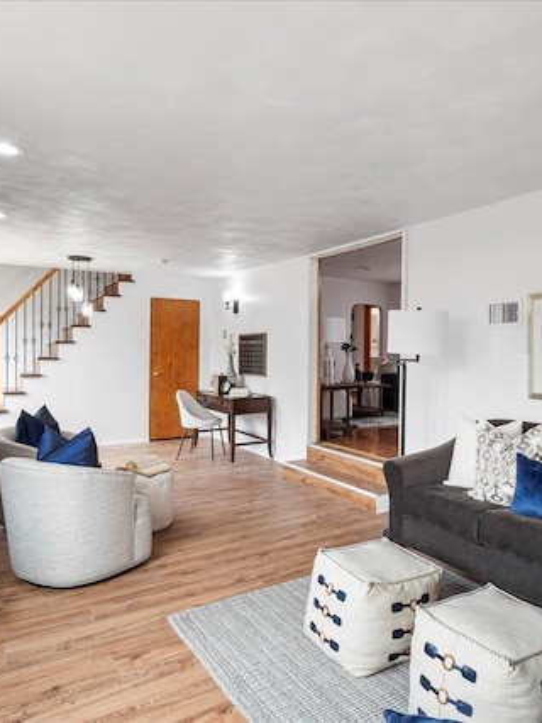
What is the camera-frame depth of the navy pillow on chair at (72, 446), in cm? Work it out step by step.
Opposite edges: (37, 447), (98, 448)
Physical size across the view ≈ 36.8 cm
Apparent size = √((98 − 37)² + (448 − 447)²) = 61 px
Focal length ≈ 550 px
Distance = focal length × physical size / apparent size = 550 × 36.8 / 61 = 331.8 cm
